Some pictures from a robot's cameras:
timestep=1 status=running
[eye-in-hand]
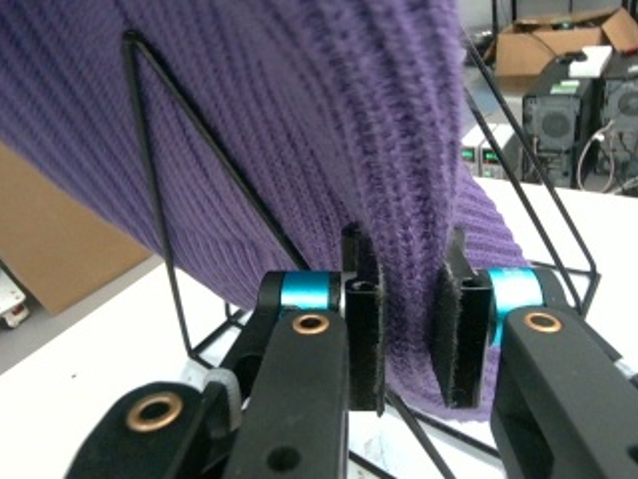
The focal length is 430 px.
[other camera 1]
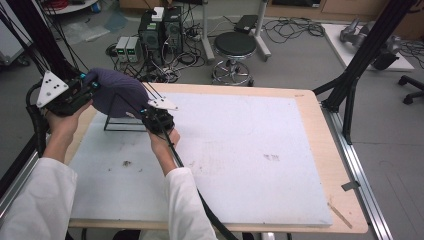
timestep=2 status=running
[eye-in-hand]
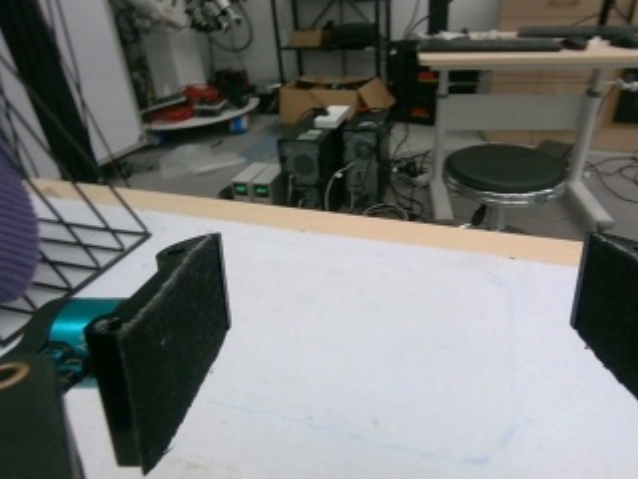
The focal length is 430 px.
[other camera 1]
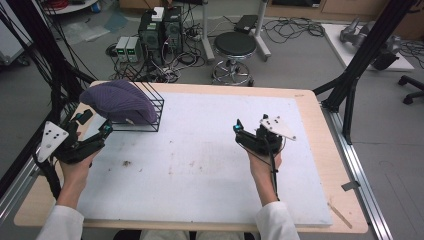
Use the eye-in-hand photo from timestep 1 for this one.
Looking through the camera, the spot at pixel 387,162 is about seventy-six millimetres away.
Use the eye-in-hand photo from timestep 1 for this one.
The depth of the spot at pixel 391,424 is two hundred two millimetres.
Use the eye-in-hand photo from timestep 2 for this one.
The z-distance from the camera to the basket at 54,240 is four hundred sixty millimetres.
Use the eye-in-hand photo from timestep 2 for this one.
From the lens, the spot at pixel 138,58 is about two thousand seven hundred twenty millimetres away.
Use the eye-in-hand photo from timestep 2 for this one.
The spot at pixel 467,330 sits three hundred two millimetres from the camera.
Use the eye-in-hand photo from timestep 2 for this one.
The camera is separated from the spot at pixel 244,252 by four hundred fourteen millimetres.
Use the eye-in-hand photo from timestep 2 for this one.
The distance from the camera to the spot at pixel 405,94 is two thousand seven hundred fifty-two millimetres.
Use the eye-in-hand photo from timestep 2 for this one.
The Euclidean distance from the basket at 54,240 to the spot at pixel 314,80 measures two thousand six hundred fifty-one millimetres.
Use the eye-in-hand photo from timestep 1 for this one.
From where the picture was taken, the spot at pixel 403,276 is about eighty-six millimetres away.
